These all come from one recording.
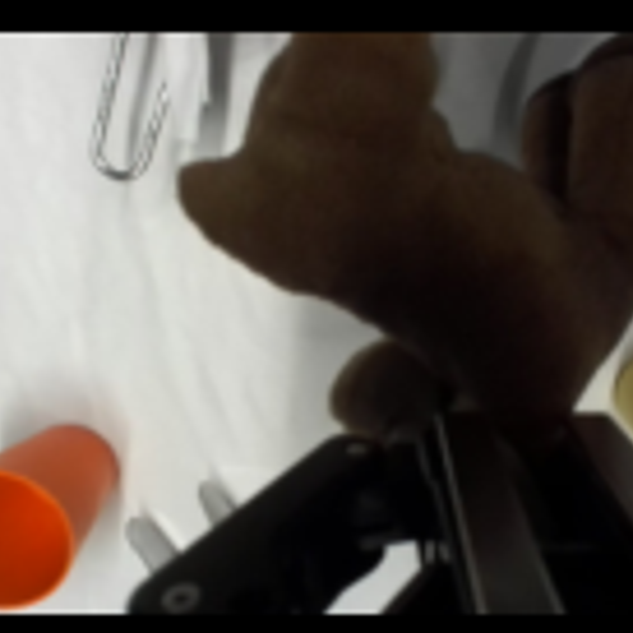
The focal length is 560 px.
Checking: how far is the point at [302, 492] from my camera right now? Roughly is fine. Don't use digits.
ten centimetres
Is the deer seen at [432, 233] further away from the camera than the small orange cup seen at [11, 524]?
no
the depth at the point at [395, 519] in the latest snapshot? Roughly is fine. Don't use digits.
eleven centimetres
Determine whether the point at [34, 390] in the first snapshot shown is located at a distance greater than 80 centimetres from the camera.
no
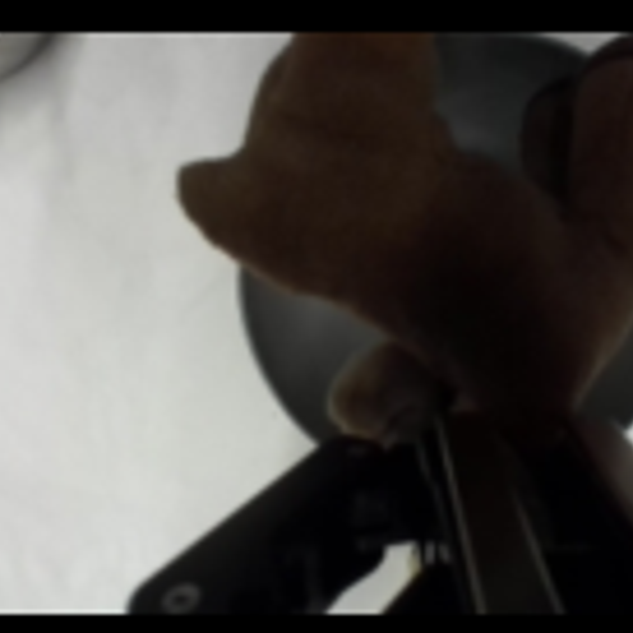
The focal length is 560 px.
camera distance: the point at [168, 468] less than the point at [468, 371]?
no
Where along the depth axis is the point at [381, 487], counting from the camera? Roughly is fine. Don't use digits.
eleven centimetres
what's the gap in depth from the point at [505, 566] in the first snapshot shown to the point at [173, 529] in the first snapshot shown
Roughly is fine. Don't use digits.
thirty-one centimetres
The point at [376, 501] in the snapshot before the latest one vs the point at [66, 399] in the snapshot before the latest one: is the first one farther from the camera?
no
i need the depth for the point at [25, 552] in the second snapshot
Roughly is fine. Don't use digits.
thirty centimetres
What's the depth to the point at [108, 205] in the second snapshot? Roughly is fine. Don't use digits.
twenty-seven centimetres
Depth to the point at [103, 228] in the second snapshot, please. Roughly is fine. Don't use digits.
twenty-seven centimetres
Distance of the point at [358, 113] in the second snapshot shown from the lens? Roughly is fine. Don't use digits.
twelve centimetres
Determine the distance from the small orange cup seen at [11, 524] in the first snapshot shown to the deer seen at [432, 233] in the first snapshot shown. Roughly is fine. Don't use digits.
thirty-five centimetres
